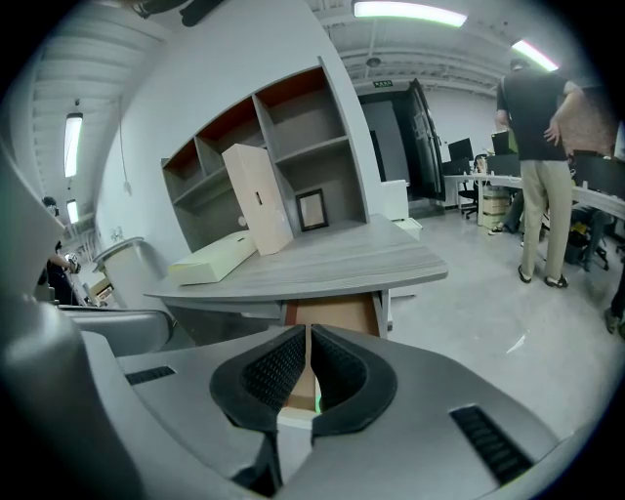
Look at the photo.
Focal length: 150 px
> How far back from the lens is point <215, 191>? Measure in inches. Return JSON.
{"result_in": 25}
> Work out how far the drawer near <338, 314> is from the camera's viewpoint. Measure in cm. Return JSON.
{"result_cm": 30}
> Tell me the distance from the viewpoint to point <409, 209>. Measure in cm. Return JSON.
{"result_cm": 261}
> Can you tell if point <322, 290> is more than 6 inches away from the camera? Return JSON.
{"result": true}
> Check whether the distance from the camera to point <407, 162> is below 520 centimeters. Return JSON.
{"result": true}
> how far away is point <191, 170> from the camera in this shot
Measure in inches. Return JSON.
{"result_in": 25}
